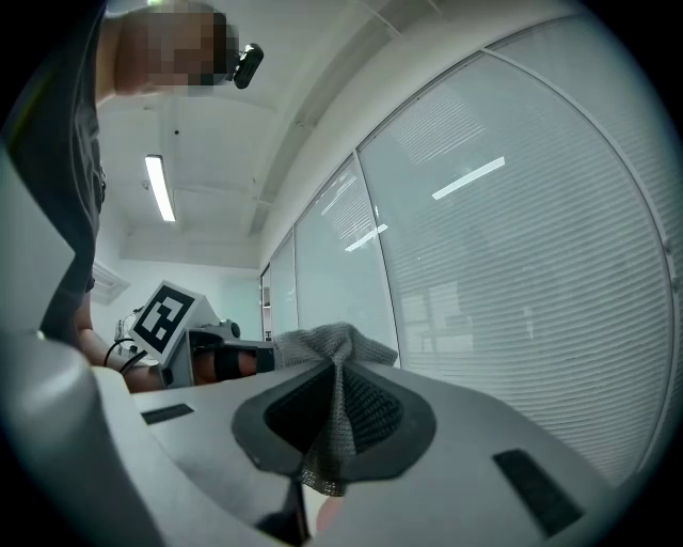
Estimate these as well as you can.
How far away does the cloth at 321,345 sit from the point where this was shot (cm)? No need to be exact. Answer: 11 centimeters
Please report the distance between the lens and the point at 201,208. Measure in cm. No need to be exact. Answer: 231 centimeters
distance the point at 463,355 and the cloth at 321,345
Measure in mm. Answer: 609 millimeters
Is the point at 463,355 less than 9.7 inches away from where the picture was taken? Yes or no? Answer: no
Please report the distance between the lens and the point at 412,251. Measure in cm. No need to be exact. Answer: 66 centimeters
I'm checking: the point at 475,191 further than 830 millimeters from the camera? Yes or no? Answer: no
